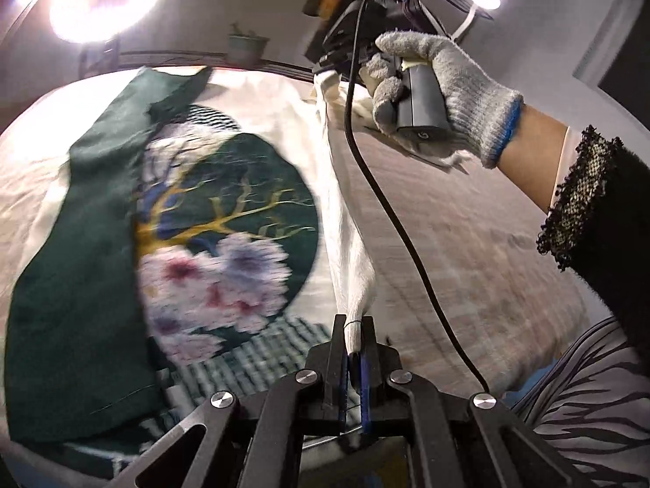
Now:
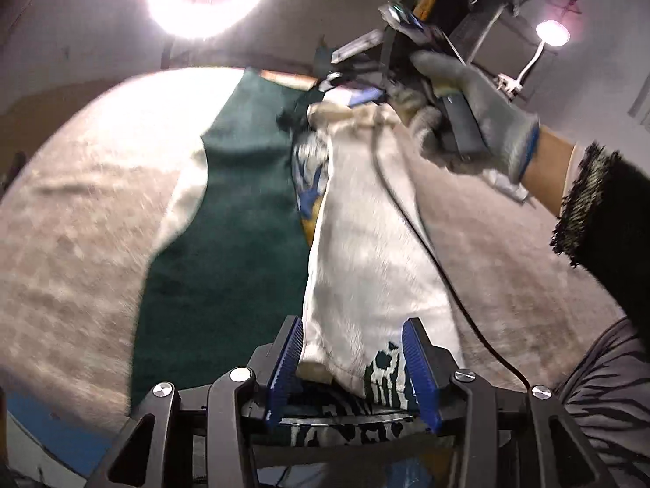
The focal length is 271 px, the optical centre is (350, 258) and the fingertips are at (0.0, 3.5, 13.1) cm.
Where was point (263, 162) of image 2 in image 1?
[115, 165]
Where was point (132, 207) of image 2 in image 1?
[11, 238]
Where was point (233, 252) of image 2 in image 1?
[73, 270]
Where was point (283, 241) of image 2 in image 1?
[112, 251]
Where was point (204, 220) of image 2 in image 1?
[54, 240]
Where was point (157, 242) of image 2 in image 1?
[18, 271]
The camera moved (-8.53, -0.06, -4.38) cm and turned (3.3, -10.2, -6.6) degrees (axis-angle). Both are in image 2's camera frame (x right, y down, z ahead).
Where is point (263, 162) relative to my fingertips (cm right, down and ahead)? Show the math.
In image 1: (115, 165)
Lens distortion: too large to triangulate
Depth by eye ≈ 25.6 cm
Right of the camera ≈ -8.9 cm
Down from the camera ≈ -9.8 cm
From the fingertips = (right, down, depth) - fingertips = (-8.9, -9.8, 25.6) - (0.0, 3.5, 13.1) = (-8.9, -13.3, 12.5) cm
Would closing now pinch that exact spot? no
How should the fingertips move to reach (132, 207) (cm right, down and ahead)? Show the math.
In image 1: (11, 238)
Lens distortion: too large to triangulate
Depth by eye ≈ 18.1 cm
Right of the camera ≈ -19.5 cm
Down from the camera ≈ -4.6 cm
From the fingertips = (right, down, depth) - fingertips = (-19.5, -4.6, 18.1) - (0.0, 3.5, 13.1) = (-19.5, -8.1, 5.0) cm
Would closing now pinch that exact spot? no
